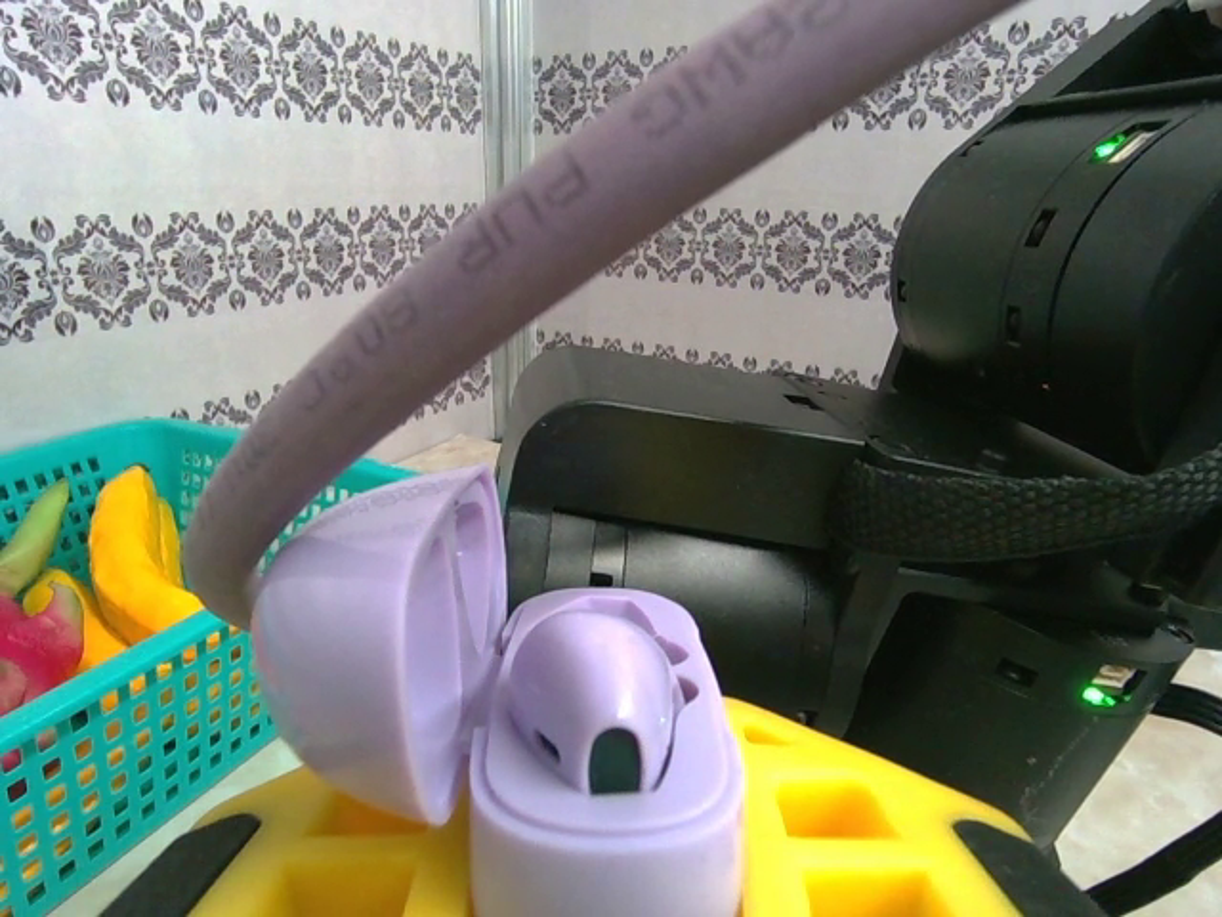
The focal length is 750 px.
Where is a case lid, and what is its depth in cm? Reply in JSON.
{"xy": [373, 650], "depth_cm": 5.2}
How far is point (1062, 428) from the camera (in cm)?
11.6
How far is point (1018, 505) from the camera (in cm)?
10.3
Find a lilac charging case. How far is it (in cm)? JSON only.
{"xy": [608, 822], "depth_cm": 4.9}
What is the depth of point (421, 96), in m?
0.668
